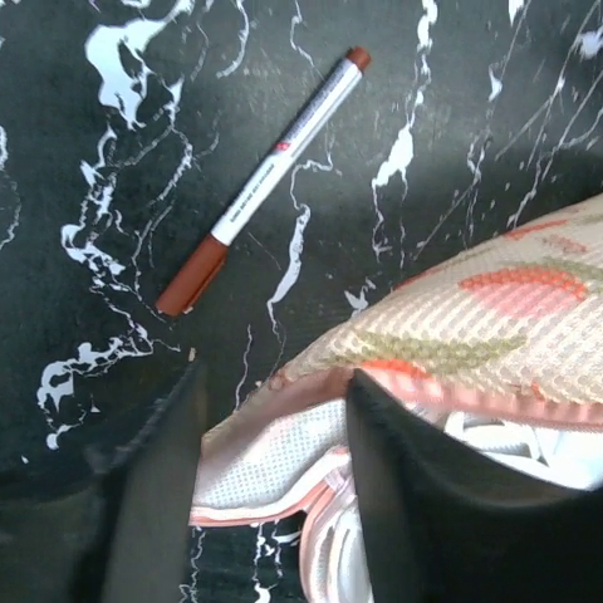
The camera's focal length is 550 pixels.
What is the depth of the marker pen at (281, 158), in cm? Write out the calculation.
Physical size ≈ 14.1 cm
Edges: (166, 313), (363, 50)
Size in pixels = √((363 − 166)² + (313 − 50)²) = 329 px
Depth = focal length × physical size ÷ size in pixels = 550 × 14.1 ÷ 329 = 23.6 cm
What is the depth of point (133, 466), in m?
0.079
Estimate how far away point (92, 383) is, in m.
0.266
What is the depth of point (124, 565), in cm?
7.5
